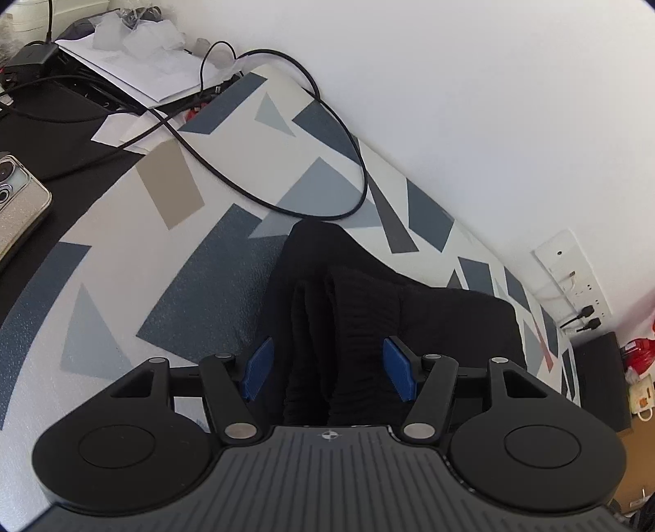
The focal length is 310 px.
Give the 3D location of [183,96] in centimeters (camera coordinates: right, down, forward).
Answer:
(-15.9, -19.0, 27.1)

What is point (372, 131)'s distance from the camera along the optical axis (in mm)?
411

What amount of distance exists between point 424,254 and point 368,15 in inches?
12.63

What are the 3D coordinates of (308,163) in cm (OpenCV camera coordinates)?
(-2.1, -11.6, 32.3)

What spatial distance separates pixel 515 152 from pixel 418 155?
0.514ft

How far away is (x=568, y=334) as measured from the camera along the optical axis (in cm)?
63.7

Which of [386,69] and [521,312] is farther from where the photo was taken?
[521,312]

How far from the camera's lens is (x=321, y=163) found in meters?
0.336

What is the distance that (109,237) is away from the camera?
0.165m

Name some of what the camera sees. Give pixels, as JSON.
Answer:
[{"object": "phone", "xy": [16, 204]}, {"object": "black cable", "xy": [282, 210]}]

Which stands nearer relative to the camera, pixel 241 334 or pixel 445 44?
pixel 241 334

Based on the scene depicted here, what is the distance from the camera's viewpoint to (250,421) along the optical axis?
0.064m

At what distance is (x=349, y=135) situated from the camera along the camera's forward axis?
0.389 metres

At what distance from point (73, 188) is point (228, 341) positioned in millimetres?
163

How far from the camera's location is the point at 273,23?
309 mm

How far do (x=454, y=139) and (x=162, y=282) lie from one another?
412 mm

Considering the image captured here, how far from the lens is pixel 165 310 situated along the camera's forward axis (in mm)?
169

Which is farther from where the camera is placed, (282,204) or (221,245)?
(282,204)
